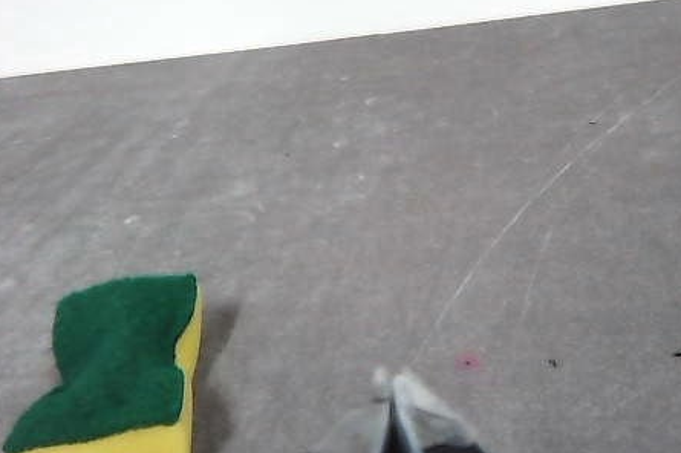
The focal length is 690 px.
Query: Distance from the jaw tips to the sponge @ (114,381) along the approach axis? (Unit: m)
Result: Along where the gripper points, the separation between its tips and the sponge @ (114,381) is 0.125 meters.
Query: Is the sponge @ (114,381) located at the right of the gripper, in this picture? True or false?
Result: False
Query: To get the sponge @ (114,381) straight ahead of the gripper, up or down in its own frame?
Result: For pointing at the sponge @ (114,381), the required vertical shift in the gripper's frame is down.
